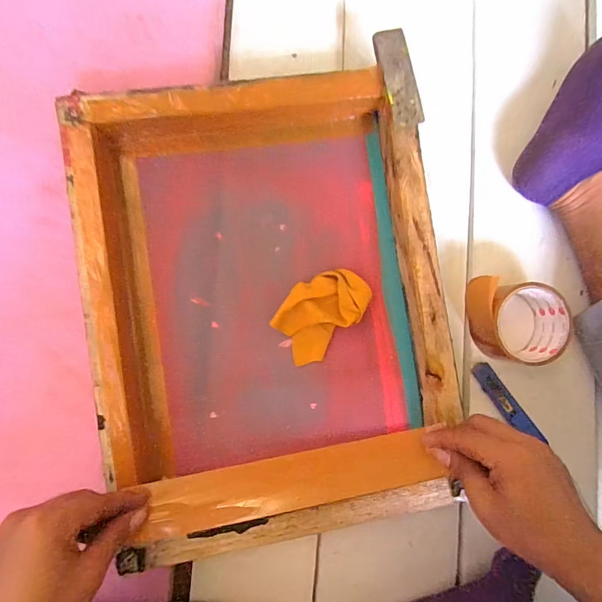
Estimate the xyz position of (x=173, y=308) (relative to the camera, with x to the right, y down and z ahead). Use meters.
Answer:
(-0.137, 0.008, 0.412)

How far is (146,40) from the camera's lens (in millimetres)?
426

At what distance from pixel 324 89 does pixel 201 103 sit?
128mm

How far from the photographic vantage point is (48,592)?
0.263 metres

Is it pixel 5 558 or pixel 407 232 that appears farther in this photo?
pixel 407 232

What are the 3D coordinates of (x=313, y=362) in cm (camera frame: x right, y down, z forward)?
(1.4, 6.9, 42.7)

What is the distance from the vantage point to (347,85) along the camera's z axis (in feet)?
1.328

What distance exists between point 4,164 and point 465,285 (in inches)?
20.39

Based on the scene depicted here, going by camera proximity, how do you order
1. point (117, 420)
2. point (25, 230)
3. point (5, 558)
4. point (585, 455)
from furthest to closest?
point (585, 455) > point (25, 230) > point (117, 420) > point (5, 558)

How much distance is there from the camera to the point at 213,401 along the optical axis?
1.358ft

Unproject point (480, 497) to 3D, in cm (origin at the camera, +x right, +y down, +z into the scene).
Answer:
(15.2, 16.6, 32.2)

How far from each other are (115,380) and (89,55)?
0.348 metres

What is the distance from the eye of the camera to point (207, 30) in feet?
1.421

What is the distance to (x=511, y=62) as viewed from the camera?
0.463 meters

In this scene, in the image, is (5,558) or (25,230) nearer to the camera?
(5,558)

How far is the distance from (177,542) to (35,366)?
9.19 inches

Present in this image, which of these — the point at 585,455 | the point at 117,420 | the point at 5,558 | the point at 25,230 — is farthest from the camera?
the point at 585,455

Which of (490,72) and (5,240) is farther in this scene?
(490,72)

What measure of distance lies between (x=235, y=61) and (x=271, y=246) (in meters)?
0.213

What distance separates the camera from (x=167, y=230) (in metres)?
0.408

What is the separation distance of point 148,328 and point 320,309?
0.605 ft

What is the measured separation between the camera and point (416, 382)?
0.434 metres

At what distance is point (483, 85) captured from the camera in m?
0.455
